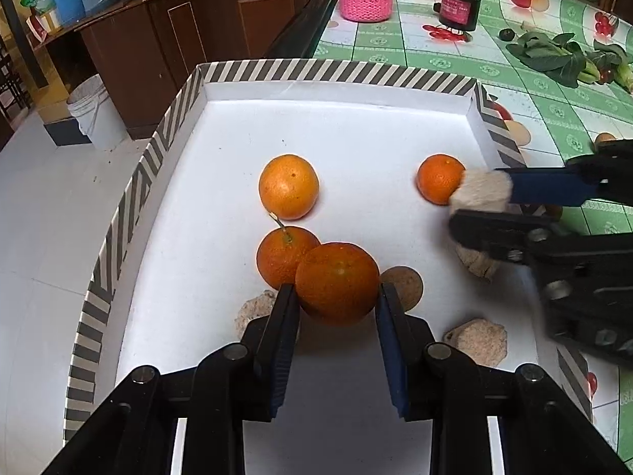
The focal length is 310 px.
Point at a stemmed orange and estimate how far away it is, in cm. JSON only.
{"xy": [283, 255], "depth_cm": 13.2}
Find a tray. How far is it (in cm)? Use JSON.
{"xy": [330, 78], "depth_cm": 22.3}
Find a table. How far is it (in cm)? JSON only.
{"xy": [453, 55], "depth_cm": 31.6}
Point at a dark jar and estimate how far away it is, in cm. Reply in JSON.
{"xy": [459, 8], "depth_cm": 34.5}
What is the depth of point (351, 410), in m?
0.119
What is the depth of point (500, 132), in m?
0.190
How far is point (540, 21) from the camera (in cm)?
41.4
